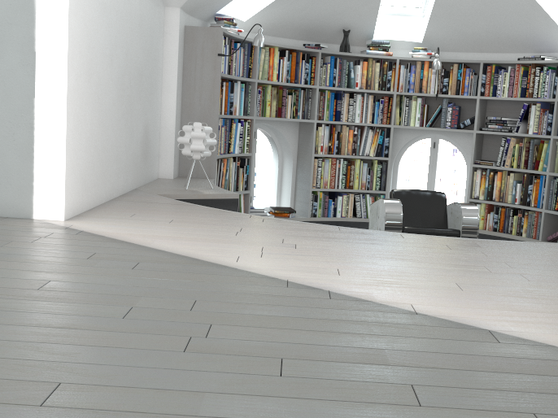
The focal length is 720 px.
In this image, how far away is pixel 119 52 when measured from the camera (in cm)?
478

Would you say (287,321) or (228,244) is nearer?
(287,321)

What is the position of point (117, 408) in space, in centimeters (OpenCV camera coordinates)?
(-34, 42, 151)

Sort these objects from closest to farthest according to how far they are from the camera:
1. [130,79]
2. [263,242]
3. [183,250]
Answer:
1. [183,250]
2. [263,242]
3. [130,79]

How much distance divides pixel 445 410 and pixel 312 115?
669 centimetres

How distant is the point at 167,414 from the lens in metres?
1.50

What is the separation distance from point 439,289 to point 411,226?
148 inches

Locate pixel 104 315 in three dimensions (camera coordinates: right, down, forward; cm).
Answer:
(-52, 32, 217)

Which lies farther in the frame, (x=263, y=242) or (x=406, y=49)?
(x=406, y=49)

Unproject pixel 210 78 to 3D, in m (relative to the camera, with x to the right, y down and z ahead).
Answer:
(-0.62, -1.18, 6.56)

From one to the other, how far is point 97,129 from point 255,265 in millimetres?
1816

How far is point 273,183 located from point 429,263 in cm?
1547

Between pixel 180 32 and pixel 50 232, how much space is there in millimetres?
3335

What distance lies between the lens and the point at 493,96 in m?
7.94

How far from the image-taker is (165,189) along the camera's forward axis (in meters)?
5.54

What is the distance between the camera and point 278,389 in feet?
5.47

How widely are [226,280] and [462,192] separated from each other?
31.6 metres

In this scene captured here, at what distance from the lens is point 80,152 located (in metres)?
4.03

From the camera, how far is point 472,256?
139 inches

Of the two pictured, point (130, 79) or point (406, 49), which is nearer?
point (130, 79)

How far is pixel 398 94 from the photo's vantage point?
838 centimetres

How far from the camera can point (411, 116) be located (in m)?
8.34

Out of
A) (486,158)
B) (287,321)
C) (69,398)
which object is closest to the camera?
(69,398)
